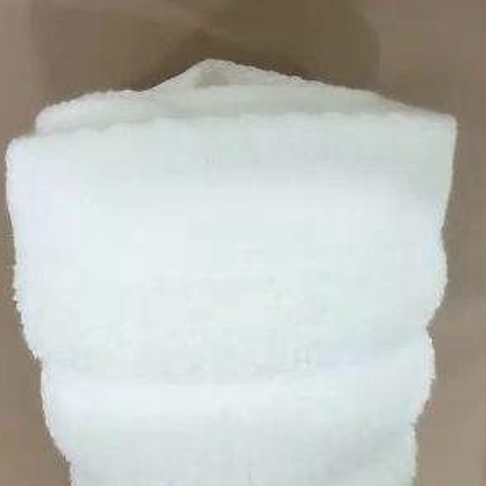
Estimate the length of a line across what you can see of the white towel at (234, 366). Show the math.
Actual size ≈ 6.6 cm
Edge pixels: (31, 352), (432, 380)
Size in the image = √((432 − 31)² + (380 − 352)²) = 402 px
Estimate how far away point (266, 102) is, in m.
0.077
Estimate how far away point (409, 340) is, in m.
0.092
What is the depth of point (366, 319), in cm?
8.5
